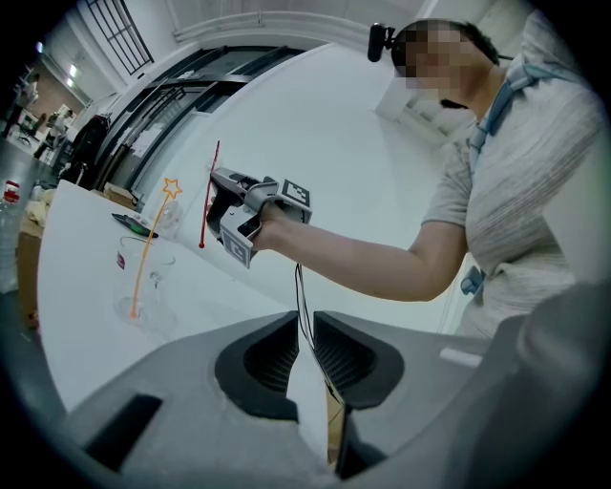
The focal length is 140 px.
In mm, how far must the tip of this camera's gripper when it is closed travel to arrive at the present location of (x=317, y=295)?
647

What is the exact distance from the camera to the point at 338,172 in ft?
2.730

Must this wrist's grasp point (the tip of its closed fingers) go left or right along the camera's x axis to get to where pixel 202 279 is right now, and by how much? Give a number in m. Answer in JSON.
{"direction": "left", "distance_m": 0.457}

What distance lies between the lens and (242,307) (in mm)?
546

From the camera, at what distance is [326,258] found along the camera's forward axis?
19.1cm

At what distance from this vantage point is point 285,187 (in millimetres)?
225

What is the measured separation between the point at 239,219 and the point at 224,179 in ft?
0.294

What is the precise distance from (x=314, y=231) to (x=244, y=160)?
848mm

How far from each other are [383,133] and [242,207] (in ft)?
4.353

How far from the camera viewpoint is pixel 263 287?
27.69 inches

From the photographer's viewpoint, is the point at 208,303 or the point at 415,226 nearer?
the point at 208,303

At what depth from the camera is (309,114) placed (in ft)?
2.869

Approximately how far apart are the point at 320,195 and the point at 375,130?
2.618 feet

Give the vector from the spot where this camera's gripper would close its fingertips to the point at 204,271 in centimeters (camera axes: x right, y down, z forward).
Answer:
(-44.8, 7.7, 43.8)

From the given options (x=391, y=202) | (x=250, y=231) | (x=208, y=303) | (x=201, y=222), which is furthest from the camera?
(x=391, y=202)

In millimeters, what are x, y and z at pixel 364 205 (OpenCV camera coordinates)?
(352, -218, 823)

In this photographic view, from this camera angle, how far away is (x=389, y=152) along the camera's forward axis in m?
0.907

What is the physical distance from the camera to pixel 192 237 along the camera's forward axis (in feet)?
2.293

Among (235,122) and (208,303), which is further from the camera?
(235,122)

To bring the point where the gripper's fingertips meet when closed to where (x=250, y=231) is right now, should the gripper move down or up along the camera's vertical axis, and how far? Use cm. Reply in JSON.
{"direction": "up", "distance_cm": 6.8}

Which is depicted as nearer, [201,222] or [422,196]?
[201,222]

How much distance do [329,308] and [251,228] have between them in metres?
0.665

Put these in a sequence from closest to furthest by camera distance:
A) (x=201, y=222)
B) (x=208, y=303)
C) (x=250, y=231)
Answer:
(x=250, y=231), (x=208, y=303), (x=201, y=222)

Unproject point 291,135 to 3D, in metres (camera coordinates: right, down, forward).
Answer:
(-0.095, -0.715, 0.835)

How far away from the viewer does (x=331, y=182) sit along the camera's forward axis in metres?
0.819

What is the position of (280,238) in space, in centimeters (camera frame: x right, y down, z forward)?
(-3.5, -0.5, 19.3)

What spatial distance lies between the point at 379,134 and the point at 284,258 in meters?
1.187
